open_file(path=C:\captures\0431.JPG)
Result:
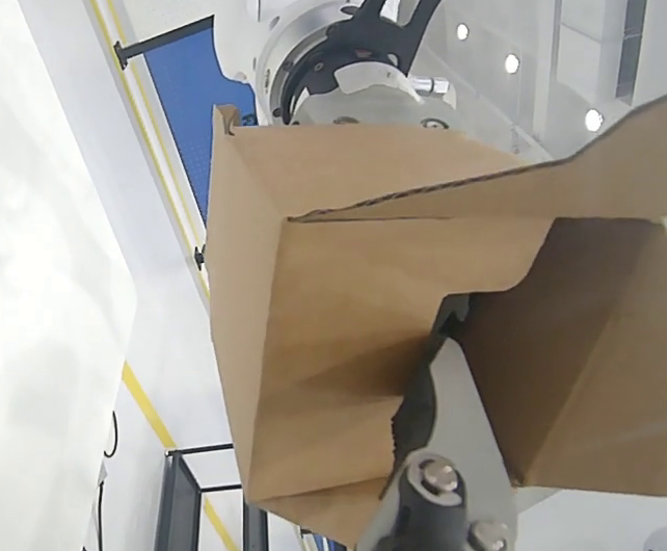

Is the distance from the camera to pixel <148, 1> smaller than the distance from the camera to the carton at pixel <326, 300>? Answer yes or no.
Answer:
No
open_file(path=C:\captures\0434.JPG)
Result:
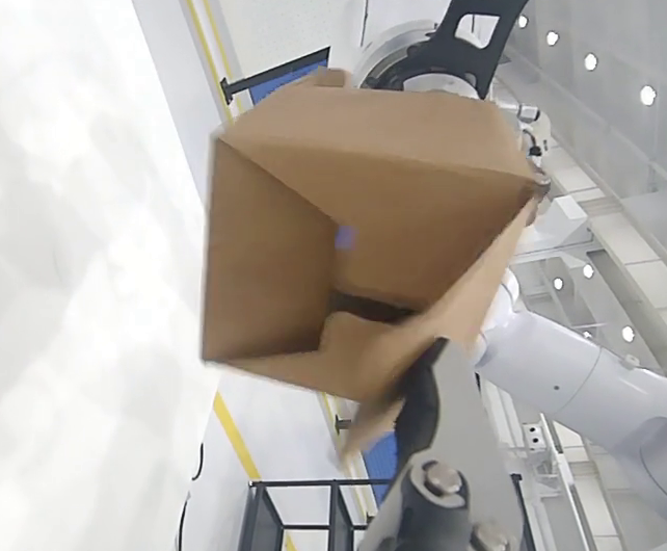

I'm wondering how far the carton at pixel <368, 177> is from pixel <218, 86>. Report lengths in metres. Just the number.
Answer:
3.10
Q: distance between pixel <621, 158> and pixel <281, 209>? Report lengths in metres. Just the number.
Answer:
6.53
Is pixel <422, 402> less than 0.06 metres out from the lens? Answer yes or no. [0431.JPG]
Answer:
No
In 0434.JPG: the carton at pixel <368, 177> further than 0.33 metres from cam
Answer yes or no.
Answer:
No
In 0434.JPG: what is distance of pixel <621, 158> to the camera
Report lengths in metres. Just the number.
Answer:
5.95
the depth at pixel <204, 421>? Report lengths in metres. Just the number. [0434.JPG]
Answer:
0.59
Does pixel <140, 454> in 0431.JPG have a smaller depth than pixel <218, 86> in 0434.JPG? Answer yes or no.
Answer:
Yes
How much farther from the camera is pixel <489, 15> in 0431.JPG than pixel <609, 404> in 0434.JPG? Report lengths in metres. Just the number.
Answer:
5.20
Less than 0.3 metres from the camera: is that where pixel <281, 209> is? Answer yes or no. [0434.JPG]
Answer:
Yes
